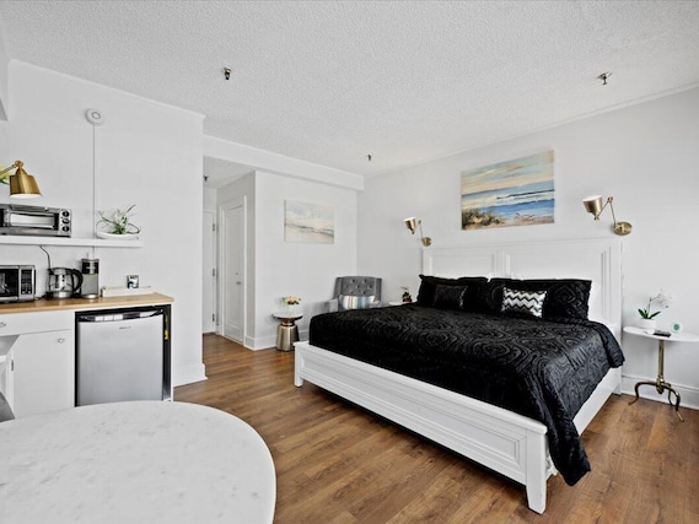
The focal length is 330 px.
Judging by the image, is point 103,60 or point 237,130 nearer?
point 103,60

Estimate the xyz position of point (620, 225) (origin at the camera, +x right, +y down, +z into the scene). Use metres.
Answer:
(2.53, -0.35, 3.22)

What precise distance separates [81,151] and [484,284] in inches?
157

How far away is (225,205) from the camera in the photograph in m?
5.28

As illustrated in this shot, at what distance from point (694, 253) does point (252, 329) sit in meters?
4.70

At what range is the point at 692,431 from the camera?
98.4 inches

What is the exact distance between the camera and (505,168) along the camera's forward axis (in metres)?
4.03

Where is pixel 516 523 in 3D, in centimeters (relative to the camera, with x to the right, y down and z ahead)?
(79, 124, 162)

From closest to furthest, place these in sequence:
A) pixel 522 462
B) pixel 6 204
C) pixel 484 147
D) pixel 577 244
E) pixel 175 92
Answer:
pixel 522 462 → pixel 6 204 → pixel 175 92 → pixel 577 244 → pixel 484 147

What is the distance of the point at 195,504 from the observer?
579 millimetres

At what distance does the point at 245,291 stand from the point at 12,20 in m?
3.46

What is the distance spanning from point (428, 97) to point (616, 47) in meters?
1.32

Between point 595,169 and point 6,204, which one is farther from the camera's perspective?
point 595,169

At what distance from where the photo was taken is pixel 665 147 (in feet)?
10.0

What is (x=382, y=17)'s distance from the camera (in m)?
2.07

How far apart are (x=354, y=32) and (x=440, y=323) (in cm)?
220

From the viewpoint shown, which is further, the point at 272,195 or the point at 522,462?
the point at 272,195

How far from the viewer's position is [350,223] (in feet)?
19.1

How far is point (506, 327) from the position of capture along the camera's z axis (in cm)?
267

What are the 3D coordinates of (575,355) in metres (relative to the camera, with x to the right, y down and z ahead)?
(1.42, 0.59, 2.16)

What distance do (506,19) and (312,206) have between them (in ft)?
11.6

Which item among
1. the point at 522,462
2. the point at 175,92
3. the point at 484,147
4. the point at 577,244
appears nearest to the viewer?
the point at 522,462

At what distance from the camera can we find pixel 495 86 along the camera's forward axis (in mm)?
2892
